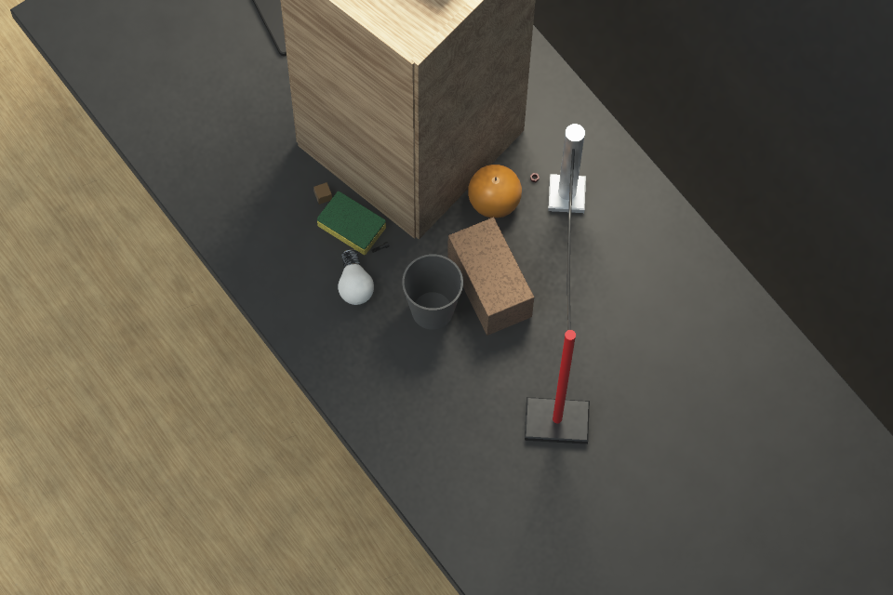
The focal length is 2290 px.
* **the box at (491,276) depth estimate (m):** 3.47
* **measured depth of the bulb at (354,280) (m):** 3.49
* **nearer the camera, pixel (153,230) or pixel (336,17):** pixel (336,17)
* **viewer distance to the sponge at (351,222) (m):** 3.56
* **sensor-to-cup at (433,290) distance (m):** 3.53
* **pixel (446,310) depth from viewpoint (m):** 3.43
